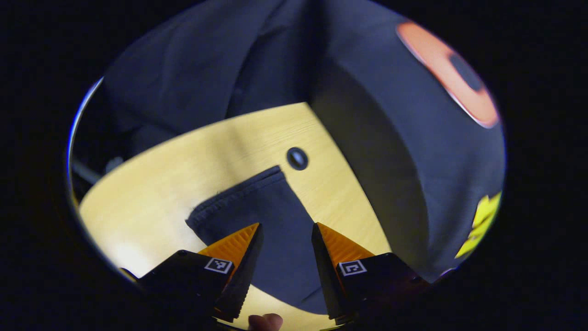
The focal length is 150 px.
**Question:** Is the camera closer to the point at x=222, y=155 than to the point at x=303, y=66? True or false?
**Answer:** True

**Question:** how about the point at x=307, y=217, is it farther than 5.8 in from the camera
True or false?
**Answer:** True

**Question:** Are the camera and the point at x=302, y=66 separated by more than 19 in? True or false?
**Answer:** False

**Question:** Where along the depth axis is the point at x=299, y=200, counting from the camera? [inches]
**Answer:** About 12.4 in

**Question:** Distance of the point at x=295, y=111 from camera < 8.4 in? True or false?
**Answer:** False

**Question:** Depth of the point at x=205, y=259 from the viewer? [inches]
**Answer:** About 2.4 in

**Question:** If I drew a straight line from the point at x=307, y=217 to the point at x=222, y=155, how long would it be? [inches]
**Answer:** About 9.1 in

